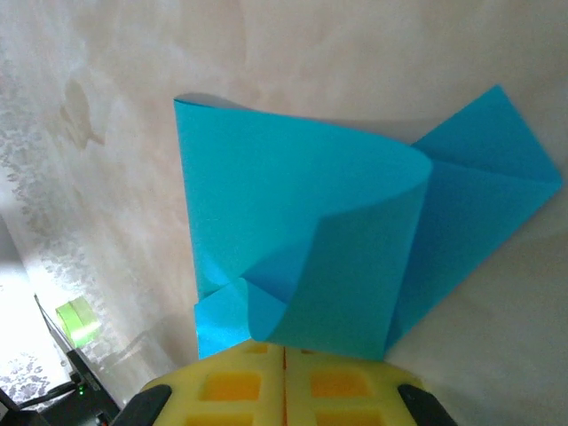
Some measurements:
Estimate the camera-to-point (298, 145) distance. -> Point (298, 145) sits about 65 mm away.
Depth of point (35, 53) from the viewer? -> Close to 158 mm.
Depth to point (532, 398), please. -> I'd estimate 52 mm.
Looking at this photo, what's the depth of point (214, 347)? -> Depth: 114 mm.
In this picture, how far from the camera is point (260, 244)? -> Depth: 83 mm.
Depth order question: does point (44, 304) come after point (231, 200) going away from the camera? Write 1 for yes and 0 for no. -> 1
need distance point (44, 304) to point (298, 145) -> It's about 652 mm.
